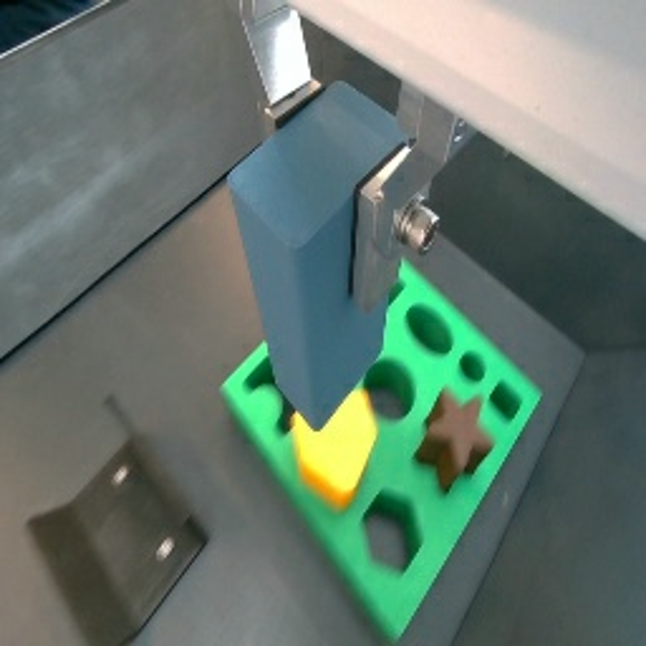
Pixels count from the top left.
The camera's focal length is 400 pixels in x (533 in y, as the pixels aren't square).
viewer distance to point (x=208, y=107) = 568 millimeters
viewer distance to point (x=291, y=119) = 129 millimeters
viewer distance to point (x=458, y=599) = 362 millimeters
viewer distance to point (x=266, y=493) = 399 millimeters
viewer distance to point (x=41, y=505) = 389 millimeters
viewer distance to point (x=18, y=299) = 456 millimeters
